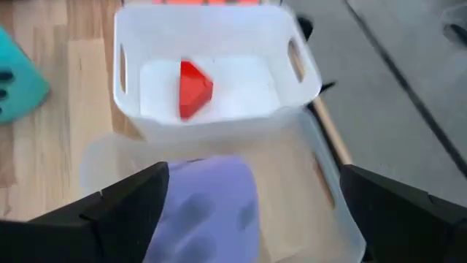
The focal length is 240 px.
Input: Align with the teal die: left or right?
Output: Left, judging by the image.
Input: How far must the jaws travel forward to reach the level of the teal die?
Output: Estimated 5.5 inches.
